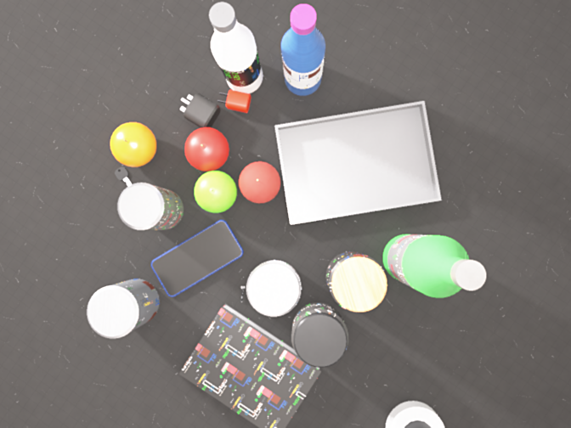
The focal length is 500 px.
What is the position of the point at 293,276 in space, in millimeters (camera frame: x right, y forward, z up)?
(13, 765, -96)

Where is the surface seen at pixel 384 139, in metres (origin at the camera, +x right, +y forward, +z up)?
(0.160, 0.799, 0.120)

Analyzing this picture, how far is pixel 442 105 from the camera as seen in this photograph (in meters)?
0.80

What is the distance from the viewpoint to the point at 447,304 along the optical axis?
2.591ft

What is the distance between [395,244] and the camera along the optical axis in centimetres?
73.1

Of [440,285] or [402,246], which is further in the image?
[402,246]

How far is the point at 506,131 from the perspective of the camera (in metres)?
0.80

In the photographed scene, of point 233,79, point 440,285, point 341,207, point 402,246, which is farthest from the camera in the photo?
point 341,207

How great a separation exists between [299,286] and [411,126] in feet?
1.03

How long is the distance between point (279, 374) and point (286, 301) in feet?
0.37

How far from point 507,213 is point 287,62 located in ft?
1.39

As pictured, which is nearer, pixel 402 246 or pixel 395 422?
pixel 402 246

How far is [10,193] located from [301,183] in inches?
18.95

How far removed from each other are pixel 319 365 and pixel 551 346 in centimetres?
38.1

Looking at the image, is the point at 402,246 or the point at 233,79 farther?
the point at 233,79

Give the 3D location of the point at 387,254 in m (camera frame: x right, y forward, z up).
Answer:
(0.157, 0.763, -0.062)

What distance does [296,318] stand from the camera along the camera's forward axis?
73.8 centimetres

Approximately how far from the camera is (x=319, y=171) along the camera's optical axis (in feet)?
2.63

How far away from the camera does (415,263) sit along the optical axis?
59.5 centimetres

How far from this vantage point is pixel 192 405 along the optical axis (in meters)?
0.80

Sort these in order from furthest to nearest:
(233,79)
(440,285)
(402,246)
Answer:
1. (233,79)
2. (402,246)
3. (440,285)

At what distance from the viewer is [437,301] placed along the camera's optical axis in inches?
31.12

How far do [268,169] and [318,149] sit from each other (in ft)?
0.33
